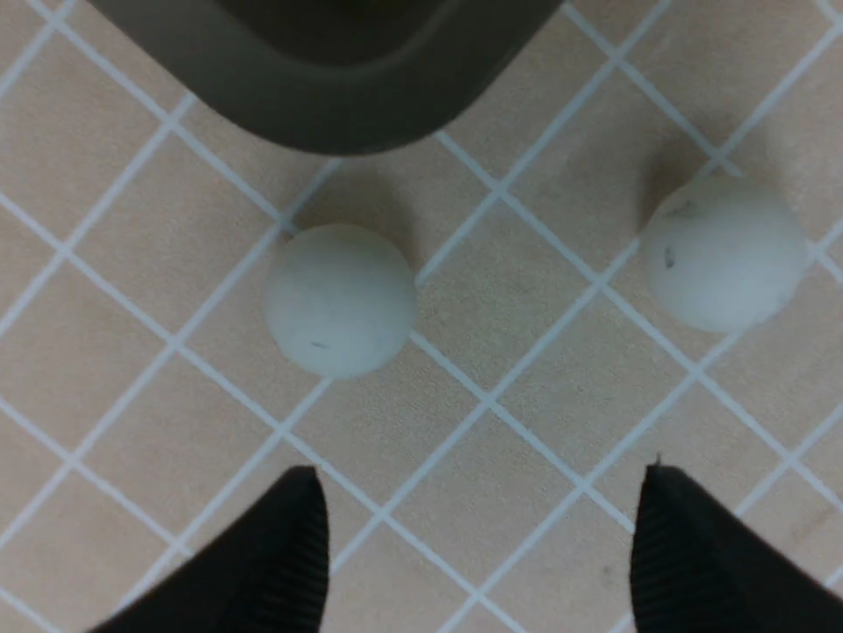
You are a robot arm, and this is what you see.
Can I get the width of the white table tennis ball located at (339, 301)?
3.7 cm
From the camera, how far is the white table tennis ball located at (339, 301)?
19.0 cm
